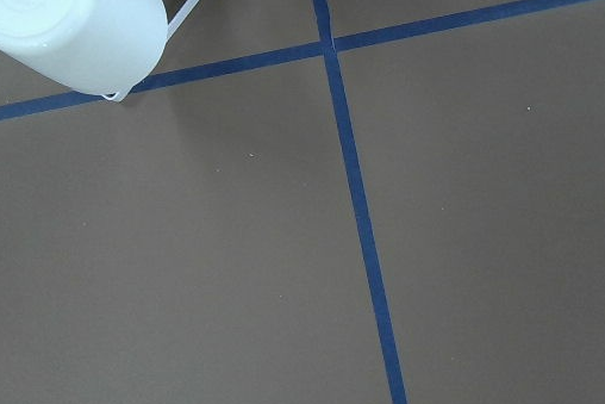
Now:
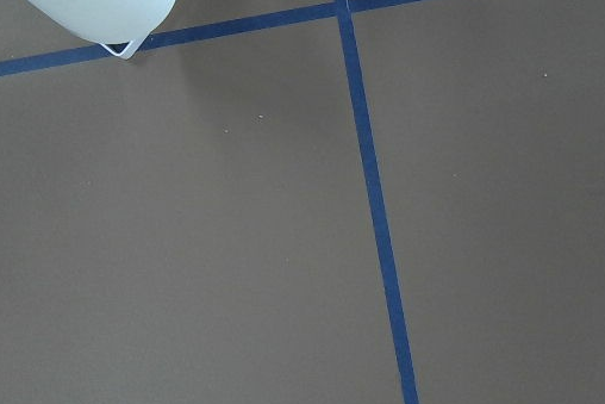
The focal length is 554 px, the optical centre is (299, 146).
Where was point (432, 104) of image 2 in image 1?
[419, 138]
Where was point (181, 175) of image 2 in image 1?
[174, 214]
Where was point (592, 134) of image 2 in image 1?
[576, 164]
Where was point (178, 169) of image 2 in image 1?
[171, 208]
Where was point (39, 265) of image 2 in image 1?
[37, 305]
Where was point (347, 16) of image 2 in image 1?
[333, 54]
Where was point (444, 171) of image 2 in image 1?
[432, 204]
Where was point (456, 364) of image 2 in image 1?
[450, 394]
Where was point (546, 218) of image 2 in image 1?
[533, 248]
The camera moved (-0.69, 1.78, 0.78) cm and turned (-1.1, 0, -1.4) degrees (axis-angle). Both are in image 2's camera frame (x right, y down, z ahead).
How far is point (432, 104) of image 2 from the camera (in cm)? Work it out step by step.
Same point in image 1: (419, 138)
Lens distortion: small
Without the rotation = (419, 138) rotated by (1.1, 0, 1.4) degrees = (419, 130)
Shift in y = 130 - 104 = 26 px
Pixels from centre = 130 - 146 = -16 px
Depth = (focal length × move down - pixels from centre × move ahead) / shift = (554 × 1.78 - (-16) × 0.78) / 26 = (986.12 - (-12.48)) / 26 = 998.6 / 26 = 38.4 cm
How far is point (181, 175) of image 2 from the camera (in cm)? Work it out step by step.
Same point in image 1: (174, 214)
Lens distortion: small
Without the rotation = (174, 214) rotated by (1.1, 0, 1.4) degrees = (173, 200)
Shift in y = 200 - 175 = 25 px
Pixels from centre = 200 - 146 = 54 px
Depth = (focal length × move down - pixels from centre × move ahead) / shift = (554 × 1.78 - 54 × 0.78) / 25 = (986.12 - 42.12) / 25 = 944 / 25 = 37.8 cm
